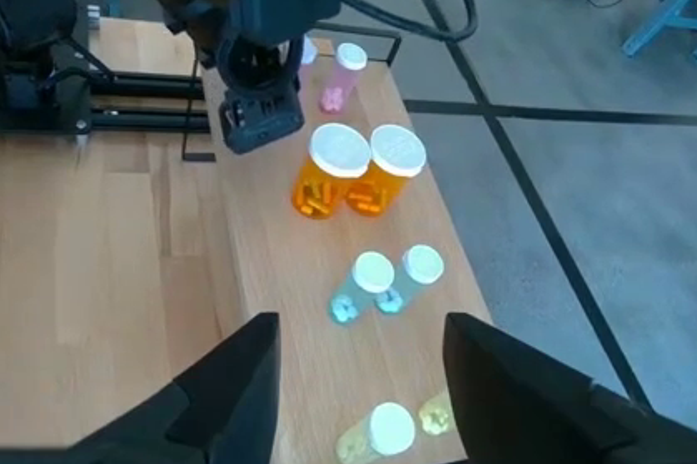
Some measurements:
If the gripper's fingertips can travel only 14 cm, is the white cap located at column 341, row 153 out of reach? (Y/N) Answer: Y
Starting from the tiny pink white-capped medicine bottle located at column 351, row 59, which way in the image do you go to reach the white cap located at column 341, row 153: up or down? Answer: Down
